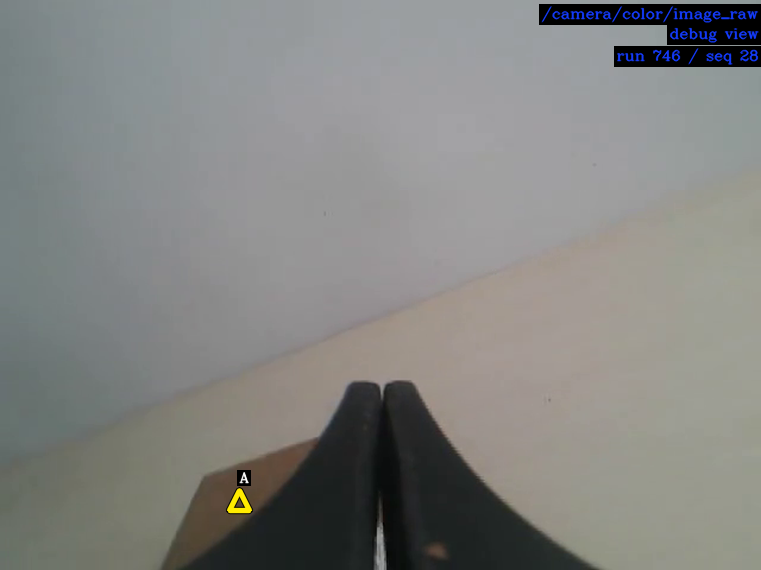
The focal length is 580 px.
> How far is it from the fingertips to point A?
327 millimeters.
